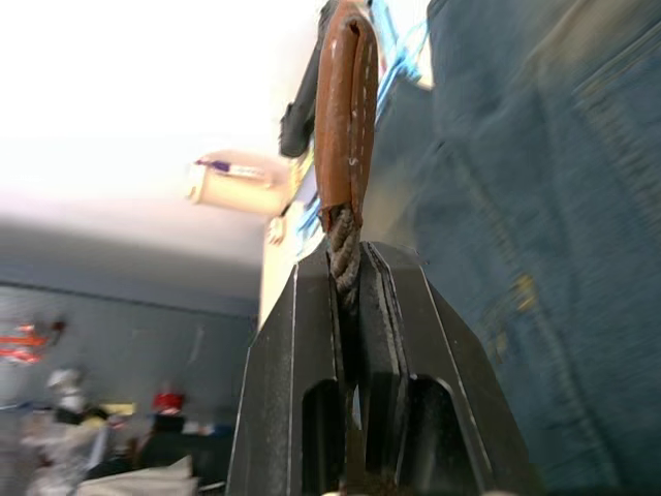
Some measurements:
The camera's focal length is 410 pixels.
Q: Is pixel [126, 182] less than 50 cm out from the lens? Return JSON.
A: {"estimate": false}
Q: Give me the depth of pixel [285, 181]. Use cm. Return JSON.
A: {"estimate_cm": 83.1}
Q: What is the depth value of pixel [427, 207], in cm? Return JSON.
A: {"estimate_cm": 33.0}
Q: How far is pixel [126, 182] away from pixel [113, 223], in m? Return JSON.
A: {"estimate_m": 0.133}
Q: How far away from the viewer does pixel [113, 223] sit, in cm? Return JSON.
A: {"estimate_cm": 90.0}
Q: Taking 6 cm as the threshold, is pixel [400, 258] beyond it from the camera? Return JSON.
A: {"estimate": true}
